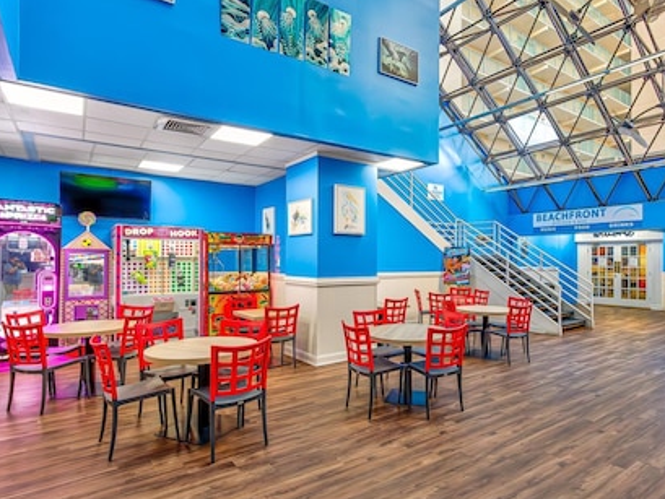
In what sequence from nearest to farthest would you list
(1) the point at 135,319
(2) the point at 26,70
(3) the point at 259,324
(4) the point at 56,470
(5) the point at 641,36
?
1. (4) the point at 56,470
2. (2) the point at 26,70
3. (1) the point at 135,319
4. (3) the point at 259,324
5. (5) the point at 641,36

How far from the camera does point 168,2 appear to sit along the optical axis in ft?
16.0

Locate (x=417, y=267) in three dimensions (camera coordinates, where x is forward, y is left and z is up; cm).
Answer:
(990, -197, -40)

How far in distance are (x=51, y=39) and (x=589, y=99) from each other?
38.4 ft

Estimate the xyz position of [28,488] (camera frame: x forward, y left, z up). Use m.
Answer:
(3.25, 1.97, -1.57)

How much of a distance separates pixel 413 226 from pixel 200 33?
241 inches

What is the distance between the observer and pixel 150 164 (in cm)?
767

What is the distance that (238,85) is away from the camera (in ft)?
17.3

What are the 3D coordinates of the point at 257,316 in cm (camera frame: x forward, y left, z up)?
(666, 104, -96)

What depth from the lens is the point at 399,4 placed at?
6621 millimetres

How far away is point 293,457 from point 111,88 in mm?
3842

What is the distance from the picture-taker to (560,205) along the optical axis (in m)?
13.3

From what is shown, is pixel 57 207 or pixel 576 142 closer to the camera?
pixel 57 207

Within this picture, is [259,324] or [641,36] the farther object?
[641,36]

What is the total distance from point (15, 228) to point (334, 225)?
4.29 meters

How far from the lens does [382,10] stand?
644 centimetres

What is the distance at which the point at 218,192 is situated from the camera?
8957 millimetres

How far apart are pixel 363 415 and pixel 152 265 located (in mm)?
4238

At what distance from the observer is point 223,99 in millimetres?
5177

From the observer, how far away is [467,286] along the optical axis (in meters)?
10.2

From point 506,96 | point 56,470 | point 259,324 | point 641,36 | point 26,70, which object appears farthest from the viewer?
point 506,96

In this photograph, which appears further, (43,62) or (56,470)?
(43,62)

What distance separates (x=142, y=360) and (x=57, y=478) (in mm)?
1098
